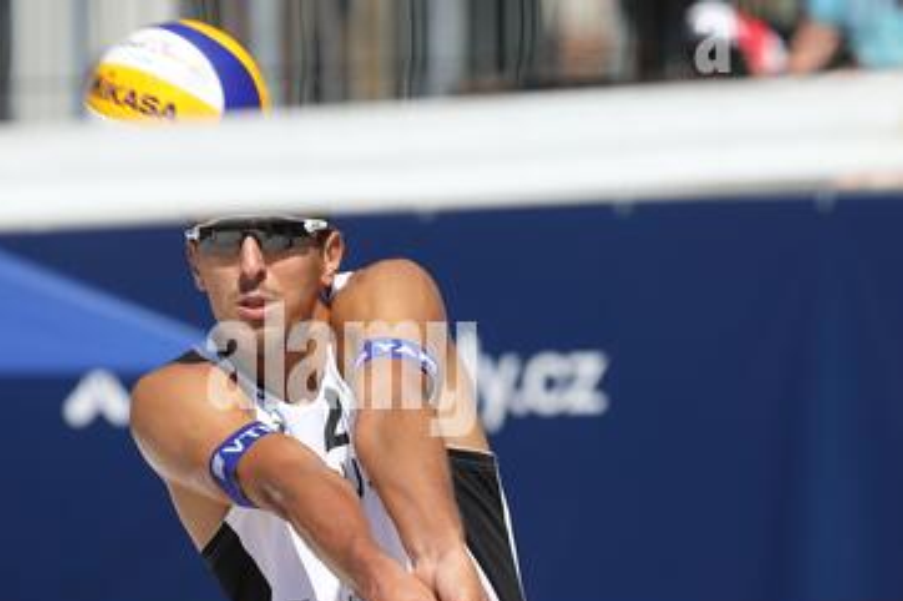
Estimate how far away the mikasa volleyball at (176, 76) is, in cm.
1043.0
